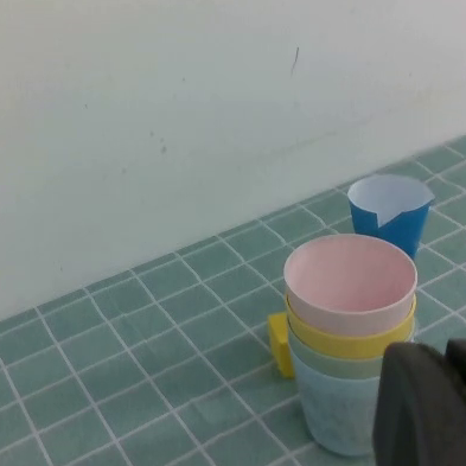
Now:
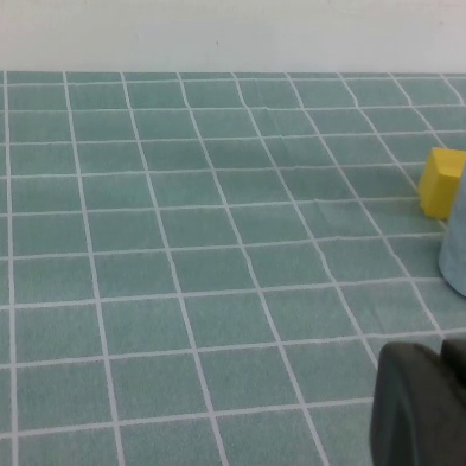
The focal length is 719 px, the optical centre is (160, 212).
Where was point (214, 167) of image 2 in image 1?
[94, 401]
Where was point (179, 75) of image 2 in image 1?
[38, 310]
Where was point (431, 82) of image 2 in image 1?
[254, 230]
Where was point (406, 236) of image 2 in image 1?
[275, 407]
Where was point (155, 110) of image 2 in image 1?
[26, 359]
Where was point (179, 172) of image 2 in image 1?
[65, 420]
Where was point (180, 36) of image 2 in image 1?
[27, 277]
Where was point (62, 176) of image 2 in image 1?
out of view
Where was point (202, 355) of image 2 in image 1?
out of view
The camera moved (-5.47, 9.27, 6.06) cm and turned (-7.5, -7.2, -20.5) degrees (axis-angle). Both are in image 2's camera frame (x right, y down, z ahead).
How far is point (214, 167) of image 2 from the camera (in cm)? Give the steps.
In image 1: (94, 401)
Lens distortion: small
With the camera's turn undone = (94, 401) rotated by (7.5, 7.2, 20.5) degrees = (140, 286)
Parallax in y = 286 - 167 = 119 px
Pixels from centre = 286 - 212 = 74 px
Depth = (focal length * move down - pixels from centre * move ahead) / parallax = (719 * 9.27 - 74 * 6.06) / 119 = (6665.13 - 448.44) / 119 = 6216.69 / 119 = 52.2 cm
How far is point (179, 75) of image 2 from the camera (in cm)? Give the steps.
In image 1: (38, 310)
Lens distortion: small
With the camera's turn undone = (38, 310) rotated by (7.5, 7.2, 20.5) degrees = (119, 184)
Parallax in y = 184 - 75 = 109 px
Pixels from centre = 184 - 212 = -28 px
Depth = (focal length * move down - pixels from centre * move ahead) / parallax = (719 * 9.27 - (-28) * 6.06) / 109 = (6665.13 - (-169.68)) / 109 = 6834.81 / 109 = 62.7 cm
